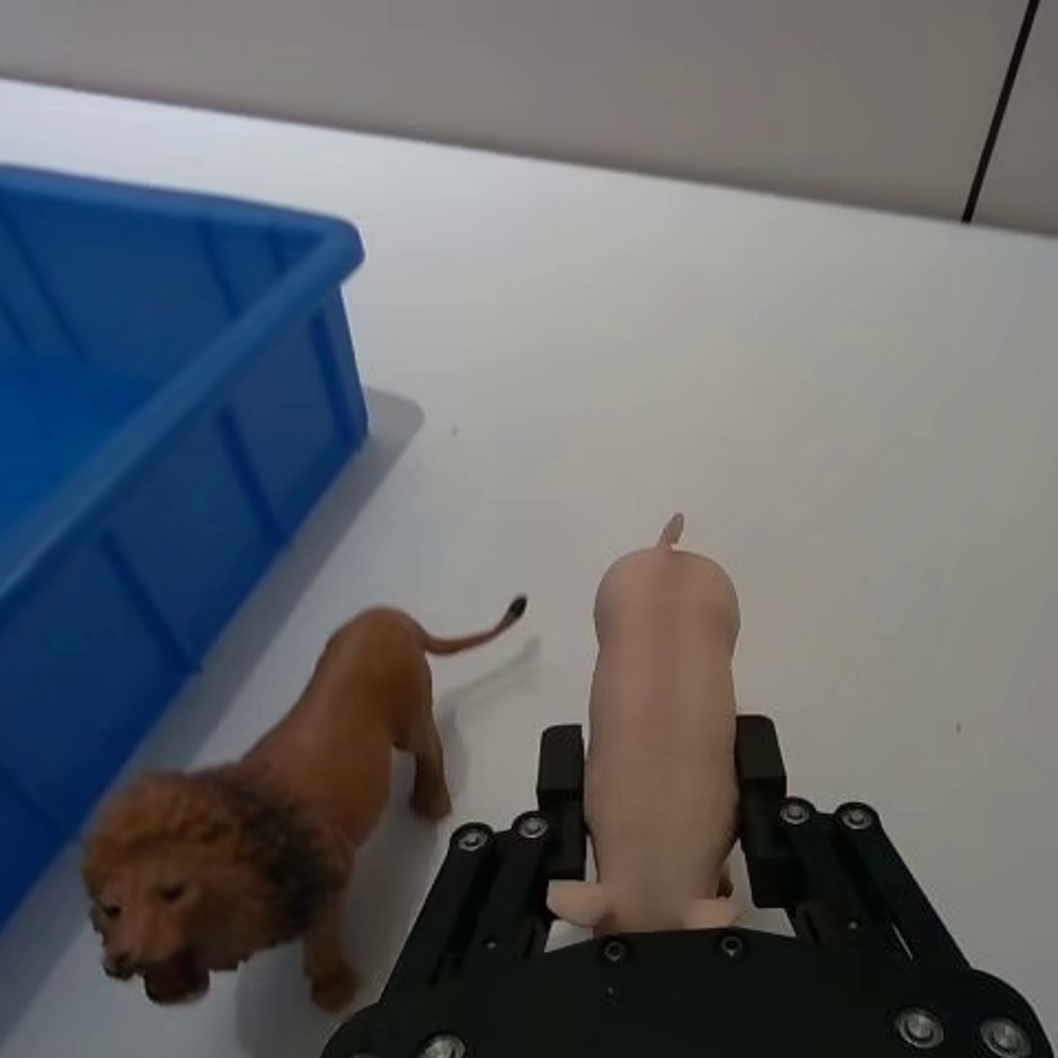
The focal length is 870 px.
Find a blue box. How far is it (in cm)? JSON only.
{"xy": [153, 508], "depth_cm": 19.8}
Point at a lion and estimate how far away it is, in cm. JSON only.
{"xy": [263, 818], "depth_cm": 13.8}
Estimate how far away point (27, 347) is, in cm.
31.7
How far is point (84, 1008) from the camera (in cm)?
17.2
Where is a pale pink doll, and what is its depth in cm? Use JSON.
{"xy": [664, 695], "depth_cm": 15.8}
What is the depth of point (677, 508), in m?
0.28
